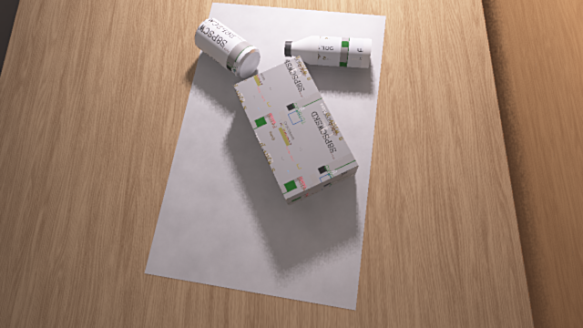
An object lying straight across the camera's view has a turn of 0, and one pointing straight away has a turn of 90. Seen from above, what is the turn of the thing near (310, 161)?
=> 65°
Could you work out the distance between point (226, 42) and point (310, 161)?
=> 0.28 m
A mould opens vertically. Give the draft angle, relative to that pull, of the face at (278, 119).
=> 90°
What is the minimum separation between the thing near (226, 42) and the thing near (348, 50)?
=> 0.05 m
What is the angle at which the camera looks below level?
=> 74°
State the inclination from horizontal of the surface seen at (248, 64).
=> 89°
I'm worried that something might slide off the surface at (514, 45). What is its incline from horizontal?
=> 90°
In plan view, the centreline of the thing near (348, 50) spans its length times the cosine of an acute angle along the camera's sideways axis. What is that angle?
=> 7°
